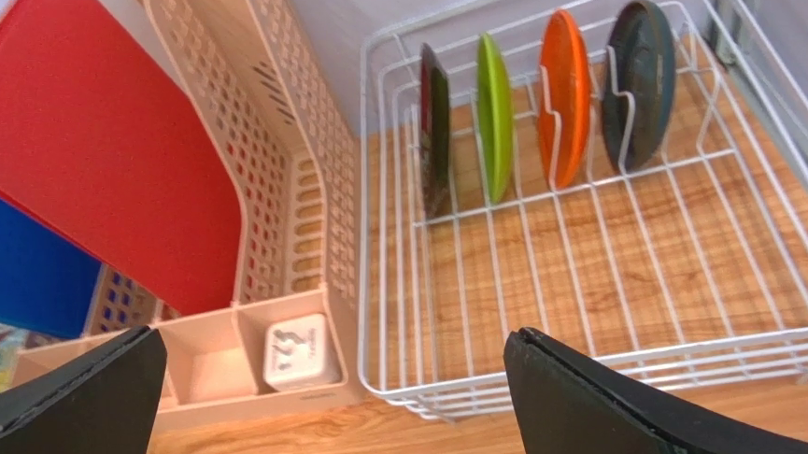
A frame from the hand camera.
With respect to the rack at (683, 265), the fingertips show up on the left side of the frame.
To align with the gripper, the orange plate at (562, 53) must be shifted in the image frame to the left.
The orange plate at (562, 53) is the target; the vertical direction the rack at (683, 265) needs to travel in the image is up.
